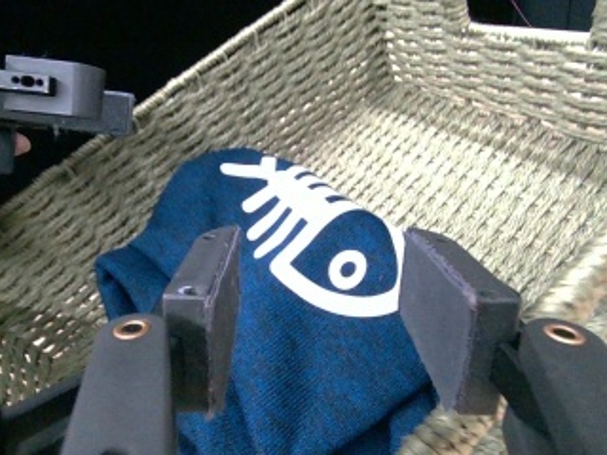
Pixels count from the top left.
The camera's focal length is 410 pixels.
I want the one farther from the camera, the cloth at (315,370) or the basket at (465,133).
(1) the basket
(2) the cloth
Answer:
(1) the basket
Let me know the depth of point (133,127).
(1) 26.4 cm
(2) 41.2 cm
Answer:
(1) 26.4 cm
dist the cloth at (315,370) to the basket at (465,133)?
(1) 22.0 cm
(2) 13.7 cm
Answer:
(1) 22.0 cm
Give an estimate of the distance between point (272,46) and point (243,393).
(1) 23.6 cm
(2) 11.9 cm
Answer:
(1) 23.6 cm
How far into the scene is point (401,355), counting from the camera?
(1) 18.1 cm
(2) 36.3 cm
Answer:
(1) 18.1 cm
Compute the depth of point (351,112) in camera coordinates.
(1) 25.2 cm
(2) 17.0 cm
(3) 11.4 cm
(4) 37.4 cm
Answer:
(4) 37.4 cm
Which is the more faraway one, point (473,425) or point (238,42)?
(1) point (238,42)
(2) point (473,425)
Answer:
(1) point (238,42)
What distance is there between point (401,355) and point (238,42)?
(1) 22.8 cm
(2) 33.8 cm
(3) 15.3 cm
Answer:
(1) 22.8 cm
